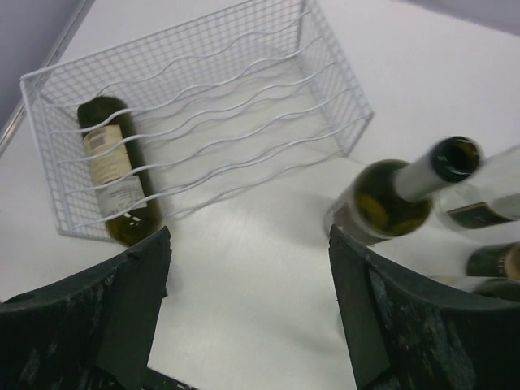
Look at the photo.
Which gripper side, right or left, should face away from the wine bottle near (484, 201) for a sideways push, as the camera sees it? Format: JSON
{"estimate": "left"}

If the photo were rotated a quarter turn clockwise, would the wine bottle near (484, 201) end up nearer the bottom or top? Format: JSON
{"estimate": "bottom"}

